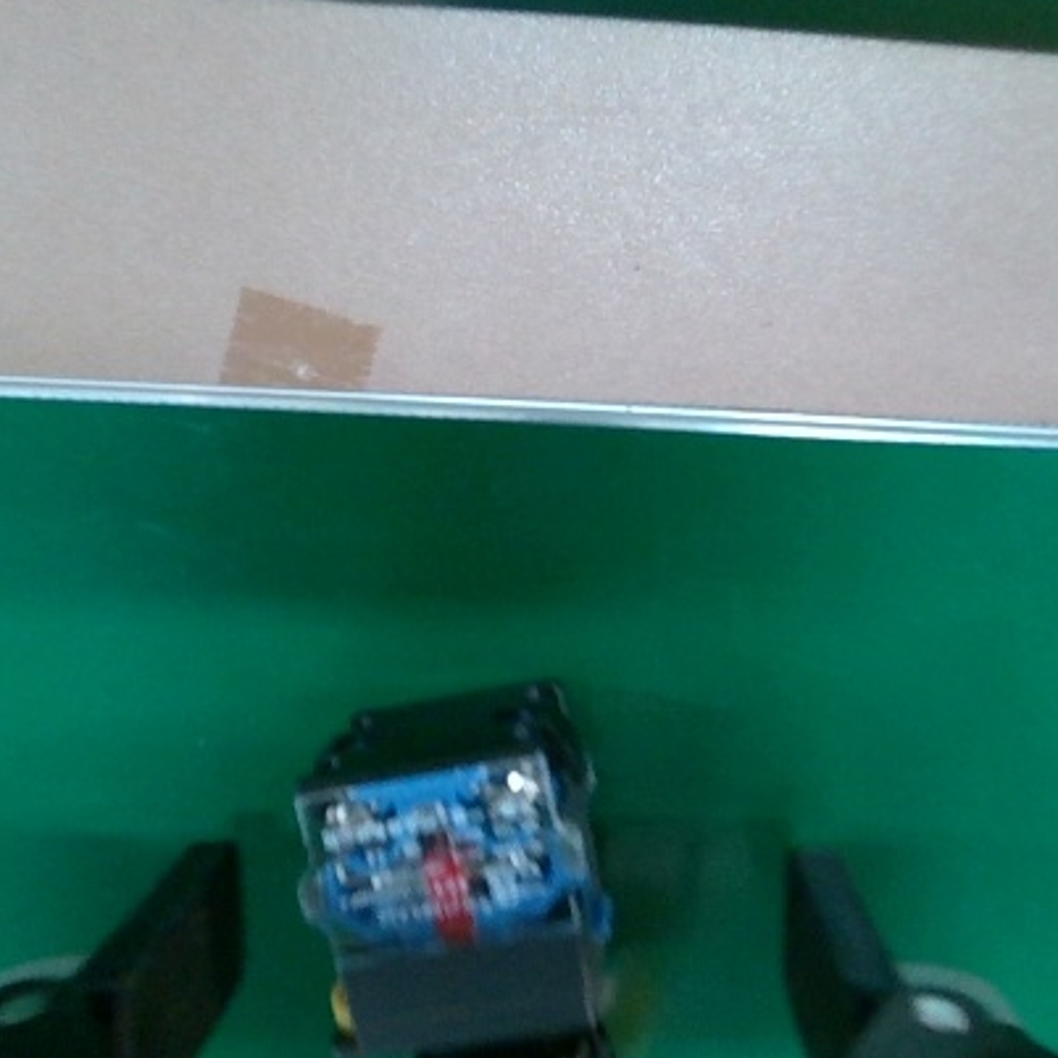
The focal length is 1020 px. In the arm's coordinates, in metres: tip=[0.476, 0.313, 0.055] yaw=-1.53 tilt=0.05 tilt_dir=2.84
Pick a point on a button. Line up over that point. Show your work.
Button: pixel (451, 893)
Going straight down, the gripper lands at: (521, 882)
Error right in the image: about -0.005 m
Error up in the image: about 0.020 m
Image right, in the arm's axes = (cos(yaw), sin(yaw)) = (cos(-1.53), sin(-1.53)) = (0.041, -0.999)
Image up, in the arm's axes = (-sin(yaw), cos(yaw)) = (0.999, 0.041)
Move = error right * image right + error up * image up = -0.005 * (0.041, -0.999) + 0.020 * (0.999, 0.041) = (0.020, 0.006) m
Goal = tip + move = (0.476, 0.313) + (0.020, 0.006) = (0.496, 0.319) m
Distance to move = sqrt(0.020^2 + 0.006^2) = 0.021 m
Already lined up (within 0.02 m)? 0.021 >= 0.02, so no
